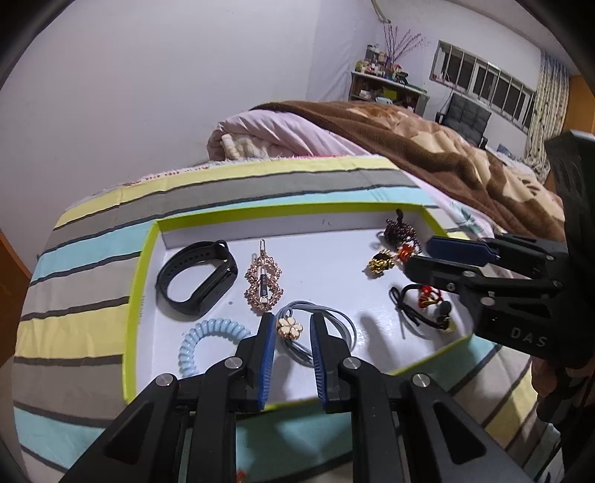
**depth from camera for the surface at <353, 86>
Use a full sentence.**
The distance between the lens and the surface at <353, 86> is 1766 mm.

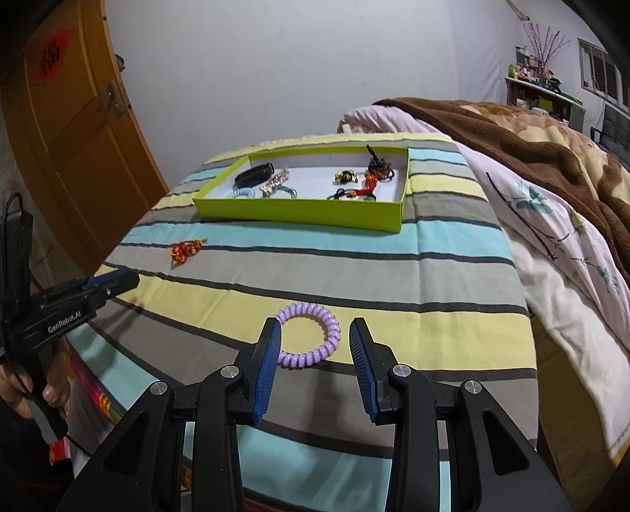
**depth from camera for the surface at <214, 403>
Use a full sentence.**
The distance between the lens and the surface at <214, 403> is 61 mm.

